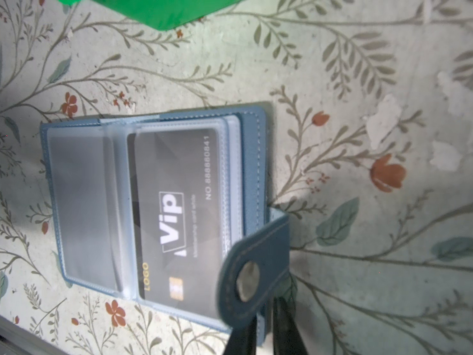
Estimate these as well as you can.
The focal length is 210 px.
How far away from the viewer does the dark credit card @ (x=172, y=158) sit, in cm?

10.4 centimetres.

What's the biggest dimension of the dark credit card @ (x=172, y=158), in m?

0.086 metres.

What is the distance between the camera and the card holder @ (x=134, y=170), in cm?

11.3 centimetres.

